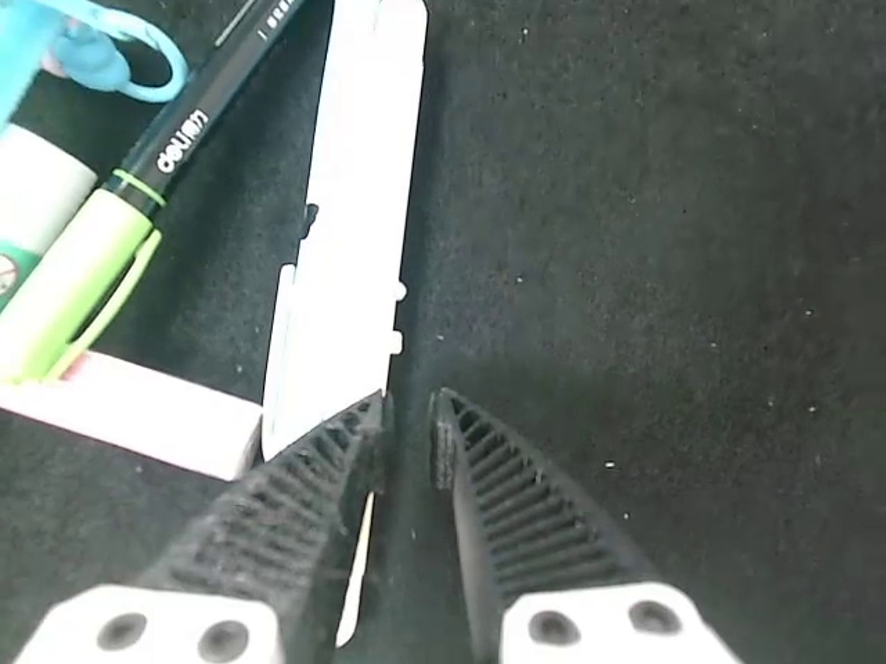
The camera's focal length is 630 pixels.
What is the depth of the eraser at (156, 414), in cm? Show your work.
True span ≈ 4.0 cm
Edges: (52, 381), (249, 445)
Span in the image = √((249 - 52)² + (445 - 381)²) = 207 px
Distance = focal length · true span / span in the image = 630 · 4.0 / 207 = 12.2 cm
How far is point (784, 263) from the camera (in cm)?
15.1
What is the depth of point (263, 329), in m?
0.145
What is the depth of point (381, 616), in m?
0.137
